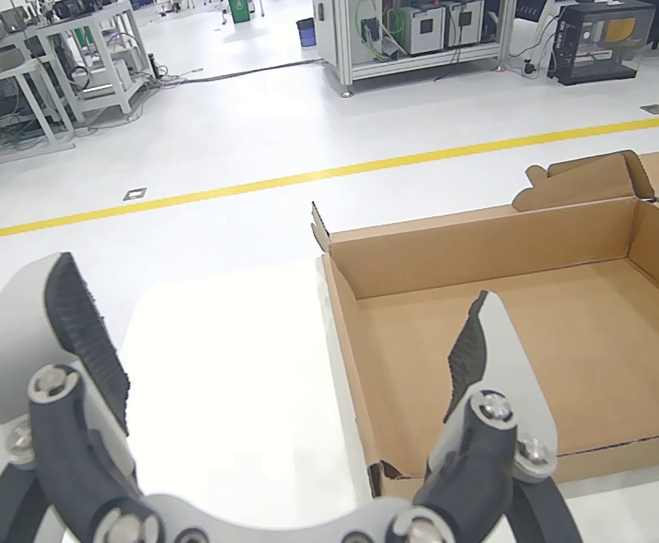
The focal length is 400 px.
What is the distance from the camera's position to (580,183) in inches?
19.75

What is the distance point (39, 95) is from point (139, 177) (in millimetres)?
1686

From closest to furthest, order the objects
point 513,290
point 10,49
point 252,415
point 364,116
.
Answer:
point 252,415 → point 513,290 → point 364,116 → point 10,49

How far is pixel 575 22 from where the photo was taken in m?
2.494

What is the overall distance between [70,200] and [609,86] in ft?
11.186

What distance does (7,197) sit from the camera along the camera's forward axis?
2.295 meters

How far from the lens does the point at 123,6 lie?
3.332 meters

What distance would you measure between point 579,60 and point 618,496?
310.8 centimetres

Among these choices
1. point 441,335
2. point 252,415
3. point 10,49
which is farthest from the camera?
point 10,49

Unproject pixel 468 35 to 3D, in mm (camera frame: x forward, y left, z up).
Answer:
(2891, -980, 1668)

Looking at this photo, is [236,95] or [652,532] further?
[236,95]

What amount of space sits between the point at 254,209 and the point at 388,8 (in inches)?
79.51

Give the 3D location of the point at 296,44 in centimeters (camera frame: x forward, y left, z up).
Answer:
(441.0, 36.9, 257.8)

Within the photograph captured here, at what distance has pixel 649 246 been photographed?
412mm

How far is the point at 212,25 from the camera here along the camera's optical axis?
5.764 meters

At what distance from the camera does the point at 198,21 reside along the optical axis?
19.354 feet

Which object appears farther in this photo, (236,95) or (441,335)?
(236,95)

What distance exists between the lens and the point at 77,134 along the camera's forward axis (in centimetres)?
299.3

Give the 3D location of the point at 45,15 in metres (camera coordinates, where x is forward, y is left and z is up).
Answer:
(2.707, 2.202, 2.025)

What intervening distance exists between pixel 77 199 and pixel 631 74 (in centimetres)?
358.5

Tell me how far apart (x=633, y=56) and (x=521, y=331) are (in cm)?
326.9

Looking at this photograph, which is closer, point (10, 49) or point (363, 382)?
point (363, 382)

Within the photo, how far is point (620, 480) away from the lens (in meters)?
0.278
